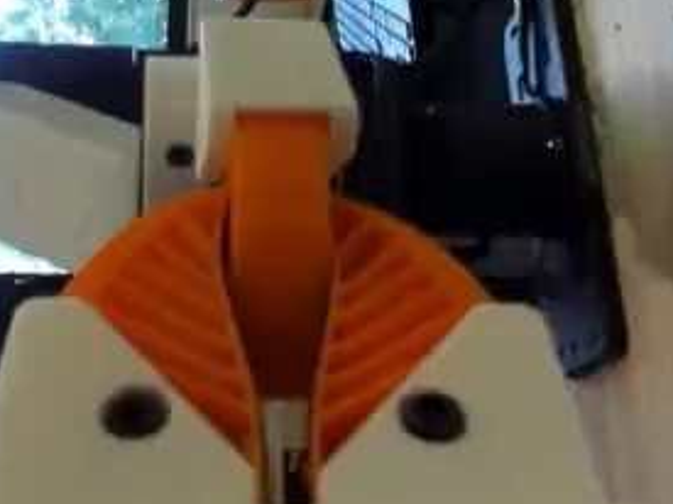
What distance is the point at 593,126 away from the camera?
423 mm

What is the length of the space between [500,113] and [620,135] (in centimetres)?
5.7

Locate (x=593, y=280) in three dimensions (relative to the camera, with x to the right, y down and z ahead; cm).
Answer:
(11.1, 1.2, 40.5)

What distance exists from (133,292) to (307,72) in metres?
0.06

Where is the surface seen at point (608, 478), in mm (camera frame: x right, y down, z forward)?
(120, 100, 421)

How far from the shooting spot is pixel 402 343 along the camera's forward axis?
0.13 metres

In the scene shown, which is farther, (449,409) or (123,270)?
(123,270)

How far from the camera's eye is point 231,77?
16.2 cm

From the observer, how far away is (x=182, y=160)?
0.29 m

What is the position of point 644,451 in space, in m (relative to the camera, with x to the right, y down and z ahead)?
(0.125, 0.081, 0.386)

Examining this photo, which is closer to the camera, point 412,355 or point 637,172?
point 412,355

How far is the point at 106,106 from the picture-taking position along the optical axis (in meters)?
0.34

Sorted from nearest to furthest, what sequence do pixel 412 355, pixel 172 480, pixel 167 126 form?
pixel 172 480 → pixel 412 355 → pixel 167 126

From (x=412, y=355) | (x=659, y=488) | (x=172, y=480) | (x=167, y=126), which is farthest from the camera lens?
(x=659, y=488)

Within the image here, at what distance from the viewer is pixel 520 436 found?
11.1cm

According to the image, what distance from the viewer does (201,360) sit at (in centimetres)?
12.2

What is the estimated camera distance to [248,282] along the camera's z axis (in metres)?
0.14

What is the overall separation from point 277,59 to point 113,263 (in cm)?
5.2

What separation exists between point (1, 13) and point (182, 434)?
2974 mm

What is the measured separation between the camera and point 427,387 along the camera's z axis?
0.386 ft

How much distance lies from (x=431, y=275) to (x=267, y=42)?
5.9 cm

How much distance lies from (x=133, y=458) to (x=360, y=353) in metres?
0.04

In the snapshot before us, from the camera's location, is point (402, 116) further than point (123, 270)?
Yes
